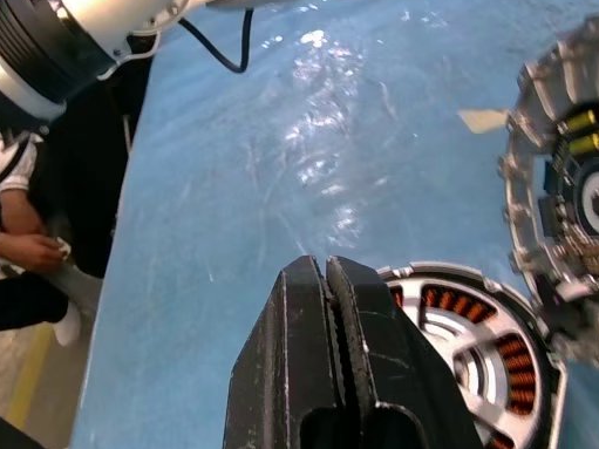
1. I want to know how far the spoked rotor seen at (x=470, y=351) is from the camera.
approx. 160mm
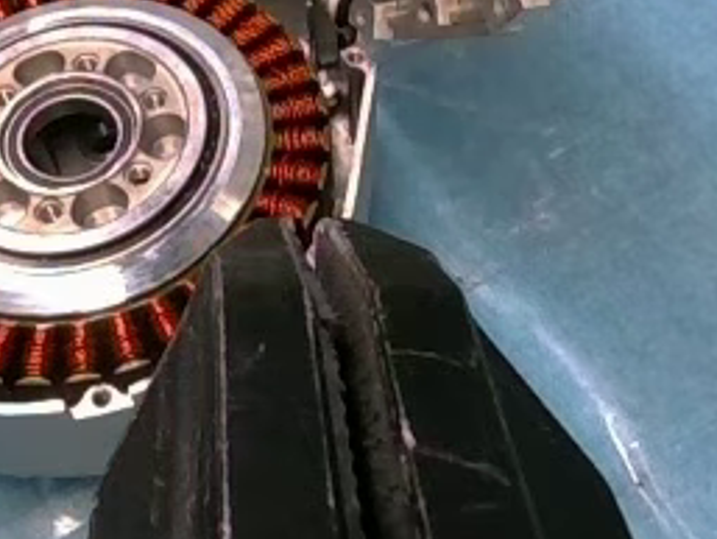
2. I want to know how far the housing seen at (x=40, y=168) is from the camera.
approx. 165mm
